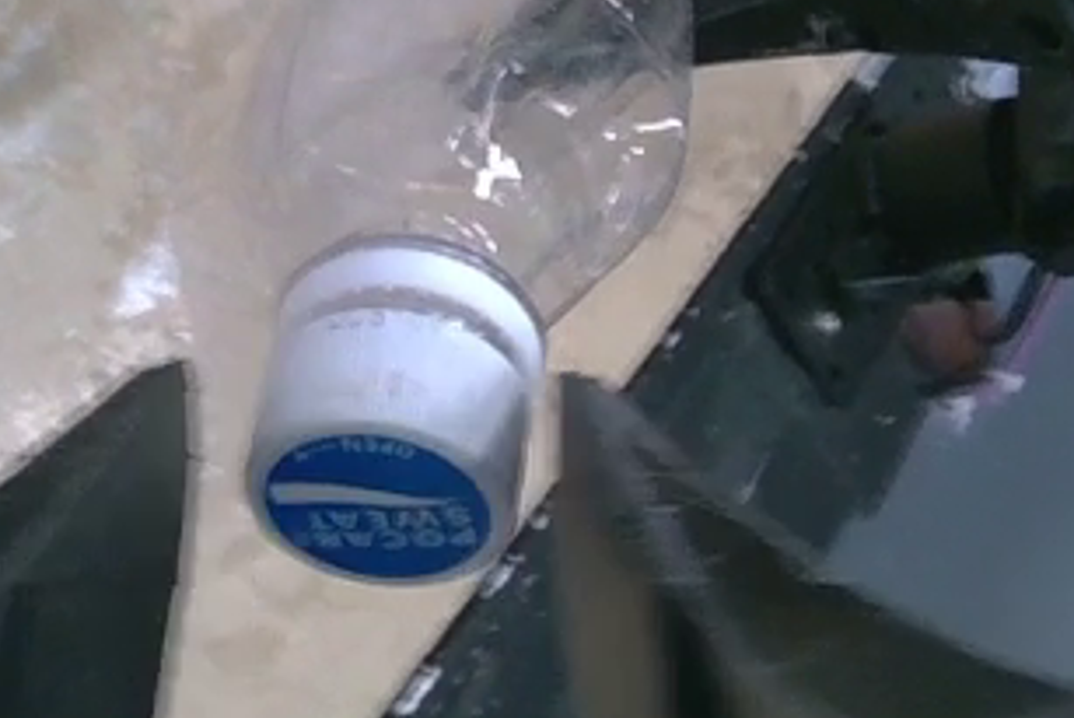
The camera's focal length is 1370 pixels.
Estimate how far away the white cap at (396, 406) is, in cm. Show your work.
Real size ≈ 3.8 cm
Edges: (368, 580), (424, 242)
Size in pixels = √((424 - 368)² + (580 - 242)²) = 343 px
Distance = focal length · real size / size in pixels = 1370 · 3.8 / 343 = 15.2 cm
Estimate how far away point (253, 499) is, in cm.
14.7
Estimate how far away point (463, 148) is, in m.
0.167
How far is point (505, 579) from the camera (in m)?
0.421
